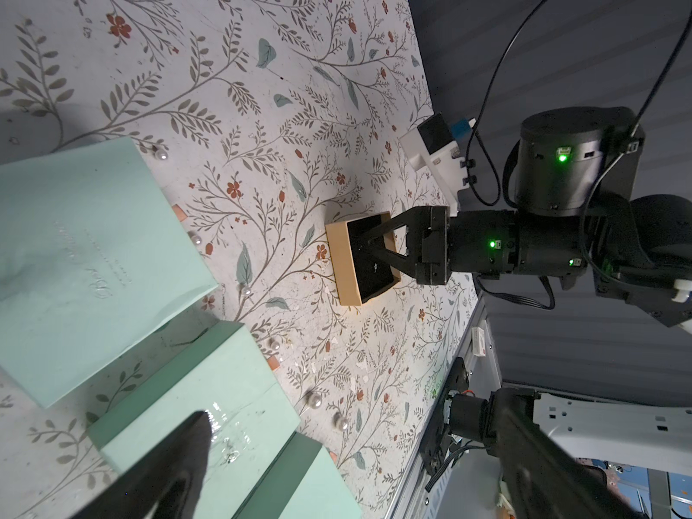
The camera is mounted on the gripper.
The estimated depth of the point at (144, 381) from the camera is 7 inches.
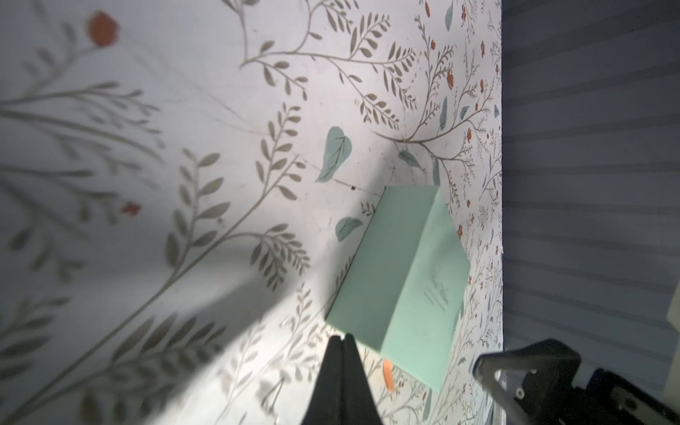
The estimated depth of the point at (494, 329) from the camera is 17 inches.
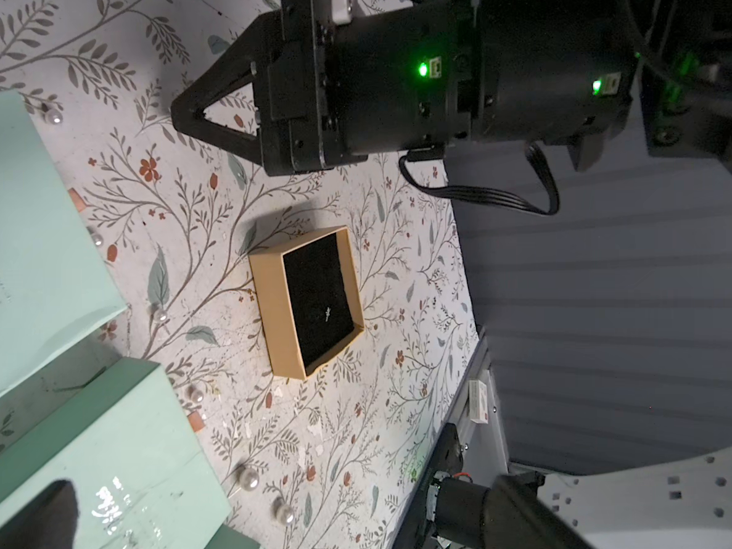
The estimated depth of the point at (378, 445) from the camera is 17 inches.
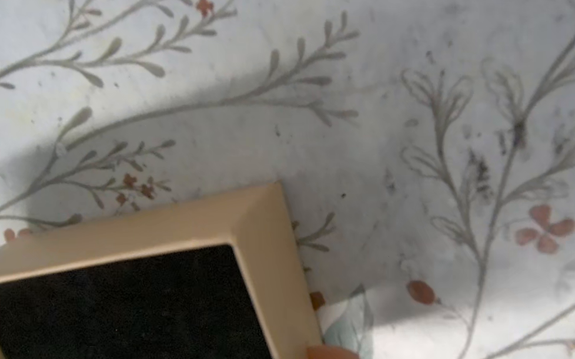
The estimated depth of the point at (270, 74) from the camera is 4 inches.
